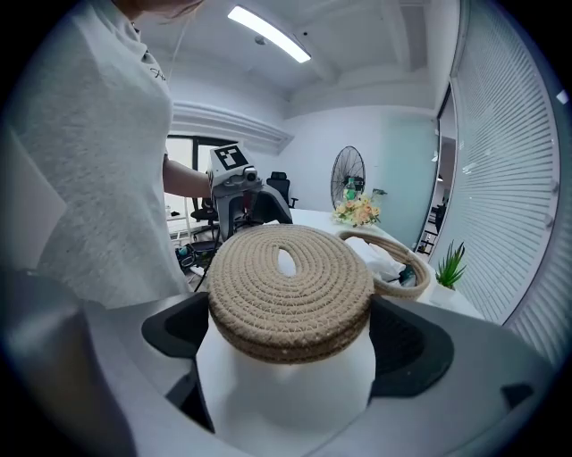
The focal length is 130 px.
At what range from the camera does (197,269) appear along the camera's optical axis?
4.404ft

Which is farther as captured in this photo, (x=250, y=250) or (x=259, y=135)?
(x=259, y=135)

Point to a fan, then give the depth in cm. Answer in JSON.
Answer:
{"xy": [345, 178], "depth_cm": 134.3}

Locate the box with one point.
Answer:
[416,267]

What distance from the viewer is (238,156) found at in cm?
23.3

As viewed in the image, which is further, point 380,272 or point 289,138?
point 289,138

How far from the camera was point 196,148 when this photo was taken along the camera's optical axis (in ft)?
6.616

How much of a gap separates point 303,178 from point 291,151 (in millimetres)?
736

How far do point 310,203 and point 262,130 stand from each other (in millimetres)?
1846

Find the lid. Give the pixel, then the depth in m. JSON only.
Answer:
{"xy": [290, 286], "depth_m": 0.096}

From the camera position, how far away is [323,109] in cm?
212.0

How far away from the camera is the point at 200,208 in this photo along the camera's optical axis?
228.1 centimetres

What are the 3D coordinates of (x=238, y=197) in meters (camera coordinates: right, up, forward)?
(-0.092, 0.061, 0.241)

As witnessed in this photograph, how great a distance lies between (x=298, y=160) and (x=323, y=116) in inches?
41.81

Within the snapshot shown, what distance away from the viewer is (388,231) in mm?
1894

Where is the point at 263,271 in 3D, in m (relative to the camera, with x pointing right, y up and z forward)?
(-0.019, -0.033, 0.104)

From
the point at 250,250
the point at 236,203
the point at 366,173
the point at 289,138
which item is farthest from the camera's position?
the point at 289,138

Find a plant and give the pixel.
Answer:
(450, 264)

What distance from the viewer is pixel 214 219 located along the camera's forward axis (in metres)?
2.085

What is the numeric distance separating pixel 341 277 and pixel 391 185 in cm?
234.9

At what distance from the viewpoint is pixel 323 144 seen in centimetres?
230.8
